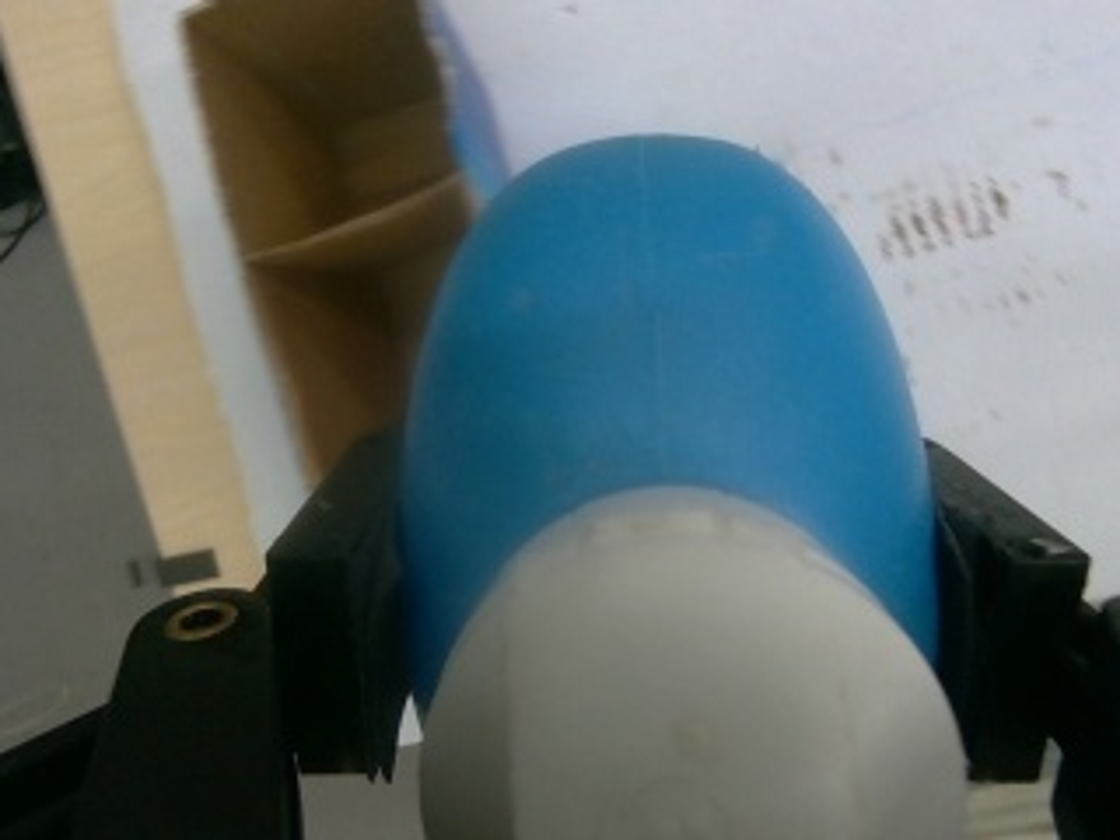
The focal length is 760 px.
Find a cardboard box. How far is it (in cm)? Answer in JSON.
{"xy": [313, 68], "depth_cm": 37.1}
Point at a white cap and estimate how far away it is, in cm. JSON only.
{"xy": [691, 691], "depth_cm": 5.4}
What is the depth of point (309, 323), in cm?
33.5
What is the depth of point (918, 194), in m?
0.426
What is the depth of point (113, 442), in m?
1.133
